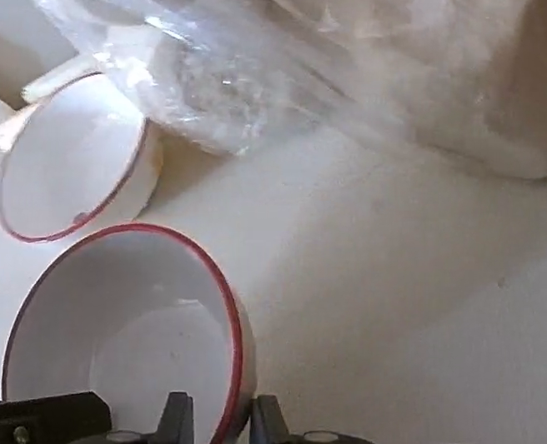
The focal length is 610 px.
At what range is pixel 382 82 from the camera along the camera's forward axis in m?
0.178

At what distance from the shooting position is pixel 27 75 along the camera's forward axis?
12.74 inches

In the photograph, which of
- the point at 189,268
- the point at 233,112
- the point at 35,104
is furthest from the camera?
the point at 35,104

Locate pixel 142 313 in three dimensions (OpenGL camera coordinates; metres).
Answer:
(-0.040, -0.028, -0.186)

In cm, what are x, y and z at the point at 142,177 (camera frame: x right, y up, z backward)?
(-5.5, 1.9, -25.2)

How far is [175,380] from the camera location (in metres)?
0.171

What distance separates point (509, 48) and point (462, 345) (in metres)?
0.097

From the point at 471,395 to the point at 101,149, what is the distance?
0.688 ft

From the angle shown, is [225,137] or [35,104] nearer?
[225,137]

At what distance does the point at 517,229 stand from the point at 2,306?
0.812 feet

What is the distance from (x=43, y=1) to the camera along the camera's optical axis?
20.4 cm

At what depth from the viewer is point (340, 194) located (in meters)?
0.239

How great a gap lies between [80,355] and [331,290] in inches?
3.64

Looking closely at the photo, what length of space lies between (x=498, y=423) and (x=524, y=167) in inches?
3.26

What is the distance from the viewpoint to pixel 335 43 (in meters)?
0.188

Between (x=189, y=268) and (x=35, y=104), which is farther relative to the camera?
(x=35, y=104)

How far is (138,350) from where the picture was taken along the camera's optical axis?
0.181m

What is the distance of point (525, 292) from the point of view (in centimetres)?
19.1

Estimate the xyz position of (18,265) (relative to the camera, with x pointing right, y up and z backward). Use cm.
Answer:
(-13.3, -2.2, -30.3)

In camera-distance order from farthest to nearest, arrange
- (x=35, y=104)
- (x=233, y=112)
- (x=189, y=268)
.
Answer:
(x=35, y=104)
(x=233, y=112)
(x=189, y=268)

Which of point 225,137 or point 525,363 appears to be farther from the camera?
point 225,137

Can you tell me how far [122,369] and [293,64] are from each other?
12.8cm

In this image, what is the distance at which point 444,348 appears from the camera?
19.5 centimetres
